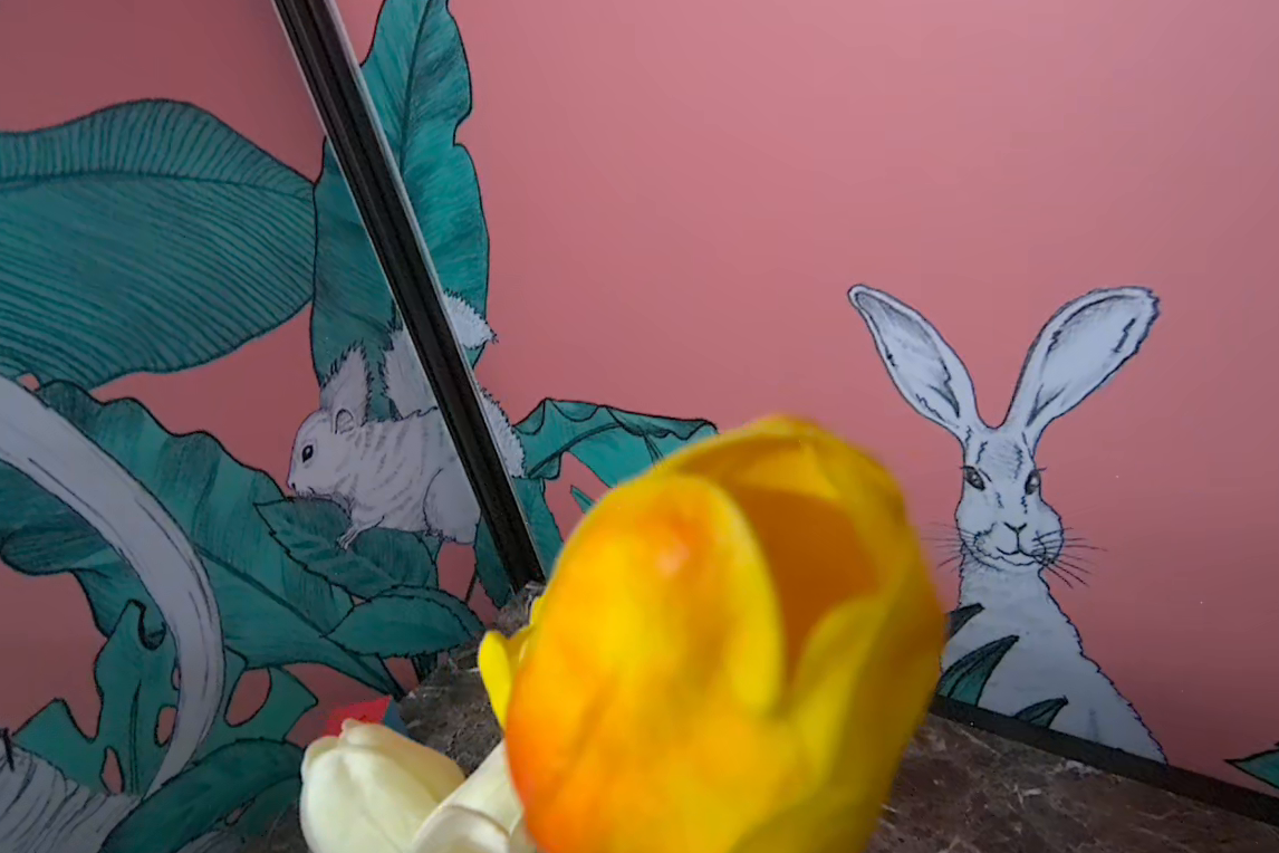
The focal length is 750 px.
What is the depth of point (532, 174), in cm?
61.3
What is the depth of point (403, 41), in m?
0.64
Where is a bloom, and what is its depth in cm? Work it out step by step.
Location: (704, 811)
Edges: (539, 600), (899, 757)
Size in pixels = √((899 − 539)² + (757 − 600)²) = 393 px
True size ≈ 3.8 cm
Distance from the camera = focal length × true size / size in pixels = 750 × 3.8 / 393 = 7.3 cm
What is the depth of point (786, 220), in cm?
49.1
